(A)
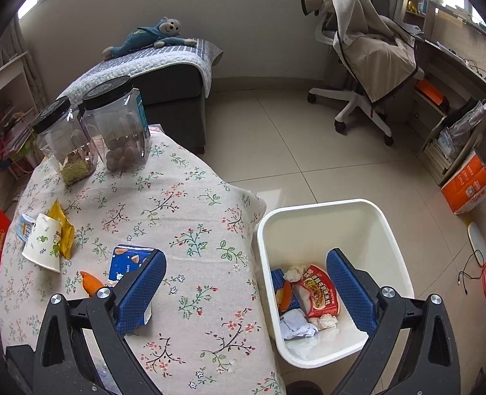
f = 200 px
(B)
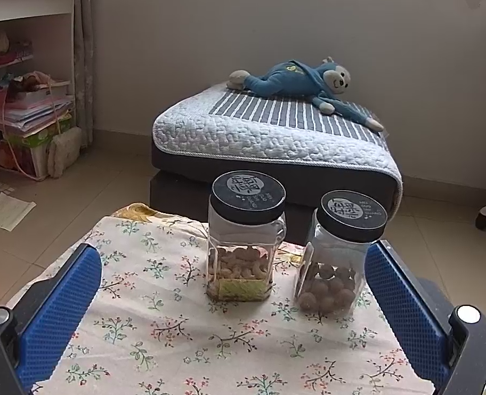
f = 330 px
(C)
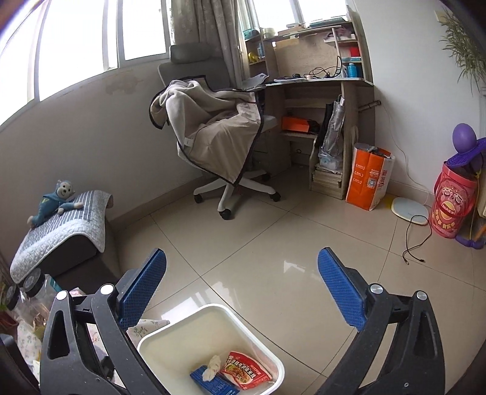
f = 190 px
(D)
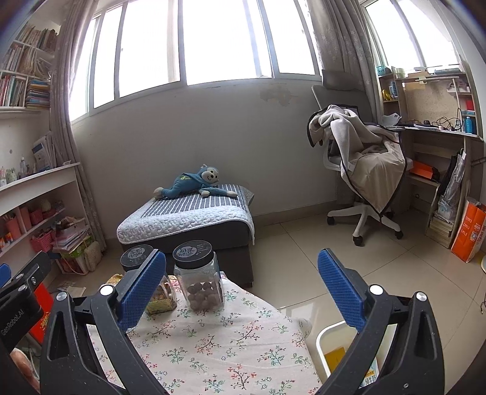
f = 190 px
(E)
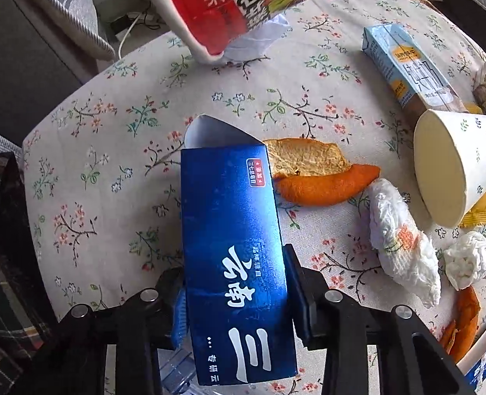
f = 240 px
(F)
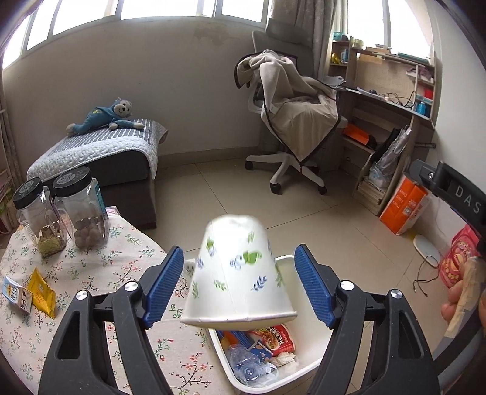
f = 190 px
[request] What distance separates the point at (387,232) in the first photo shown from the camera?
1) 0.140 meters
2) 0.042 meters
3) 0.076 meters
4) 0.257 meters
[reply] 4
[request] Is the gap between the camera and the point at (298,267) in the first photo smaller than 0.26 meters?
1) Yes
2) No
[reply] 2
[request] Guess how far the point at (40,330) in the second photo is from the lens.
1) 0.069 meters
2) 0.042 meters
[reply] 1
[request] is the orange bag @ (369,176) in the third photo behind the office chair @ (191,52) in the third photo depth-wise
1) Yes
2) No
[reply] 2
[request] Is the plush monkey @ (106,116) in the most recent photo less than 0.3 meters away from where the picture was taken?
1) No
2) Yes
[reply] 1
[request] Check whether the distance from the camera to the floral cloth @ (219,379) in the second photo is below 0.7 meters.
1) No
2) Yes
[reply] 2
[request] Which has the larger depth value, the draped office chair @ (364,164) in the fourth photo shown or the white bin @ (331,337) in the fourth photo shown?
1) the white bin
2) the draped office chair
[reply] 2
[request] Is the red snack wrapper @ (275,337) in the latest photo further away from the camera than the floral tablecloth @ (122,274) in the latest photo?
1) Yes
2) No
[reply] 1
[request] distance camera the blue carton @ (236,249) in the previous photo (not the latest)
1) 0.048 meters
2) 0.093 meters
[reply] 2
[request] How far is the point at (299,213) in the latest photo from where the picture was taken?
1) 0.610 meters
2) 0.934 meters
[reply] 2
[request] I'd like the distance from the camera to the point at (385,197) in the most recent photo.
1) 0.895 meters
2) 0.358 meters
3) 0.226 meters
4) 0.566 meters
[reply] 1
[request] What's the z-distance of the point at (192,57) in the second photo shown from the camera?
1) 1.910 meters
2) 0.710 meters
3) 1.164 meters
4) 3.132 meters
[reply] 3
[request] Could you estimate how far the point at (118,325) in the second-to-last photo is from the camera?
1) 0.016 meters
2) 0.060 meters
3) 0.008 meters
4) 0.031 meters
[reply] 2
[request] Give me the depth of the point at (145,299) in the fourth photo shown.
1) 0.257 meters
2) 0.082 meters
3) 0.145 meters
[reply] 2
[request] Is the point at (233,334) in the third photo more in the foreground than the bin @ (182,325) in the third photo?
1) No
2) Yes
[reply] 1
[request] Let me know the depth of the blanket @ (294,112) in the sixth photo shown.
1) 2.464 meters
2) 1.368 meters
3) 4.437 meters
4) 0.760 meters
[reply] 4
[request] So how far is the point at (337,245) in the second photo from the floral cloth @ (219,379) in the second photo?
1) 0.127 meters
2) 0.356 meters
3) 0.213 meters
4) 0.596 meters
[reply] 3
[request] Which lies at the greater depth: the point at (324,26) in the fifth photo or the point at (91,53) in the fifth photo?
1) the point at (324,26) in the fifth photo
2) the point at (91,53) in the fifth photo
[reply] 2
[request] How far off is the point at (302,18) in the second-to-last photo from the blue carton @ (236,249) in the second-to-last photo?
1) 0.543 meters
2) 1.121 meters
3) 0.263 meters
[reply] 3
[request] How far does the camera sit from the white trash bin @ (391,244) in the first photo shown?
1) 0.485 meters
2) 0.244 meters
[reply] 2
